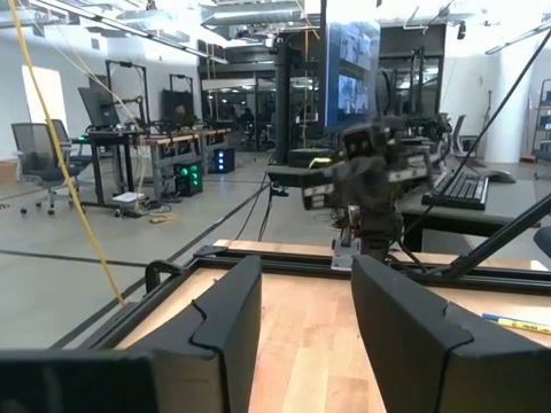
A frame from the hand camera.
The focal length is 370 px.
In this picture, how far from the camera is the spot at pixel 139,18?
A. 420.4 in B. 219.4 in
B.
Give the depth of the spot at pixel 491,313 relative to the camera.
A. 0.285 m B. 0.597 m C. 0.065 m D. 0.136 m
B.
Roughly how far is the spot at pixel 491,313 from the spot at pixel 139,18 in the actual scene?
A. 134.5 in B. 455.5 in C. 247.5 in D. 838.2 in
C.
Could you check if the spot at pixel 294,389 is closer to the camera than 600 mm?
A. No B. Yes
B.
